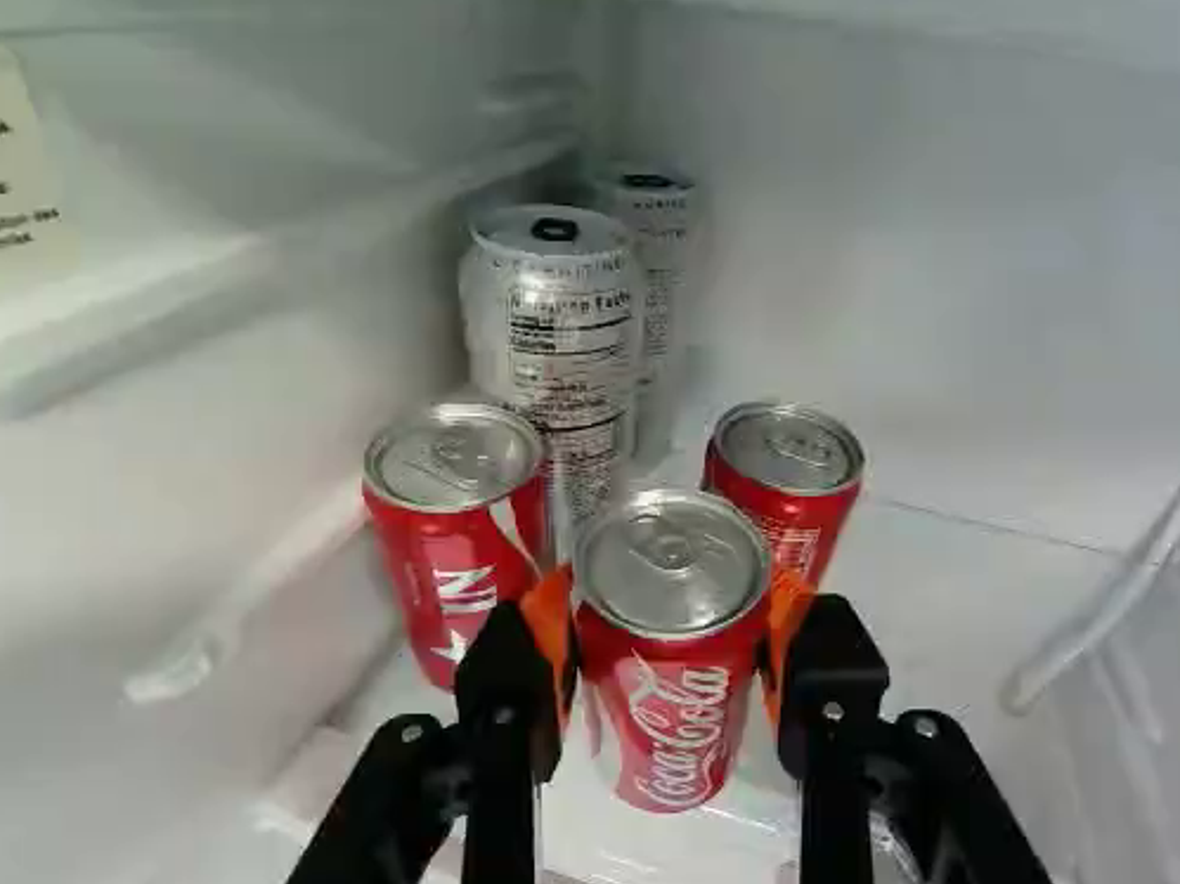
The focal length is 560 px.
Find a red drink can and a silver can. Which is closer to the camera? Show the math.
Red drink can: at (675, 705), depth ~ 13.8 cm
Silver can: at (554, 341), depth ~ 19.3 cm
Comparison: 13.8 < 19.3
Answer: red drink can
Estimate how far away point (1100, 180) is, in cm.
24.6
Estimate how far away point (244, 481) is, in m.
0.149
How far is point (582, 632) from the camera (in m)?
0.141
